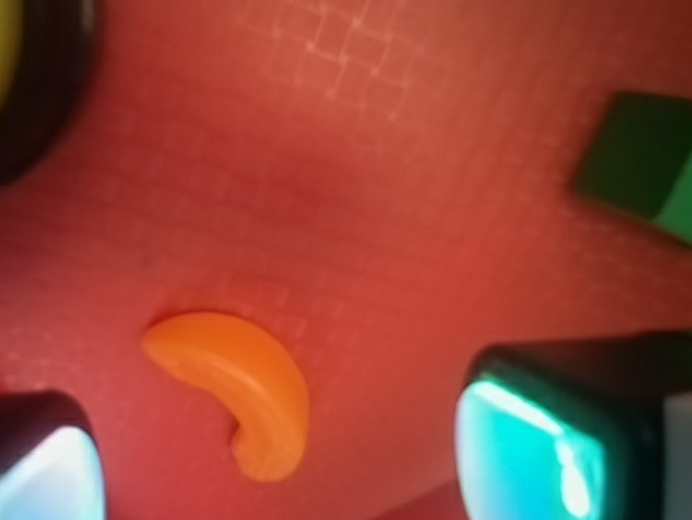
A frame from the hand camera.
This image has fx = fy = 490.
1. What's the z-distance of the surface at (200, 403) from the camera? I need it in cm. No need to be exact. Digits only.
15
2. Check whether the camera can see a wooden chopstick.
No.
